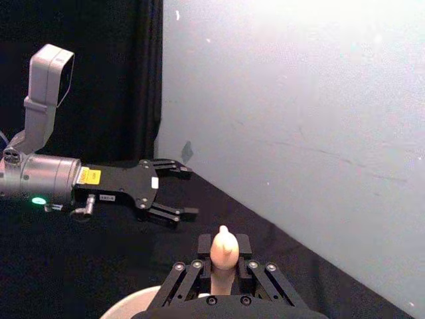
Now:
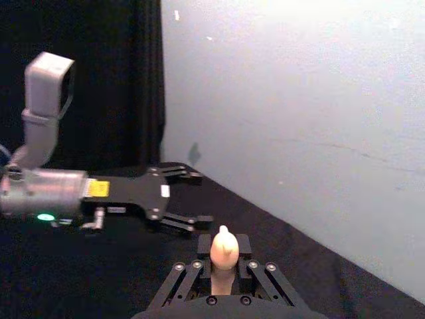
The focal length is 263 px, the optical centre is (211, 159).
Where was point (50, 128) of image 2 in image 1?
[48, 115]
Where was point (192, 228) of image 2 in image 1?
[178, 219]
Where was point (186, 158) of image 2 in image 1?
[179, 155]
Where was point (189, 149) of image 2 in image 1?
[182, 147]
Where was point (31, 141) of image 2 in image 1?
[29, 127]
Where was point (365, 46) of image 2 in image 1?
[352, 58]
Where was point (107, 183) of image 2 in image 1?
[100, 171]
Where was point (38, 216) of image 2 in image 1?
[32, 200]
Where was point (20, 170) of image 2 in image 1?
[17, 154]
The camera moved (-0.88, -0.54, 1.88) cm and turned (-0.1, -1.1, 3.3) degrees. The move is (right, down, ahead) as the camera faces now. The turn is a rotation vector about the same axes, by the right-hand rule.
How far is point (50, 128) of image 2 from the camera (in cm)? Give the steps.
Match in image 1: (48, 115)
Lens distortion: small
With the camera's turn undone = (48, 115) rotated by (0.1, 1.1, -3.3) degrees = (53, 124)
Parallax in y = 124 − 128 = -4 px, too small to triangulate
Depth ≈ 23.3 cm
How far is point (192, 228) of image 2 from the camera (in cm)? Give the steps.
Match in image 1: (178, 219)
Lens distortion: small
With the camera's turn undone = (178, 219) rotated by (0.1, 1.1, -3.3) degrees = (187, 220)
Parallax in y = 220 − 228 = -8 px, too small to triangulate
Depth ≈ 29.1 cm
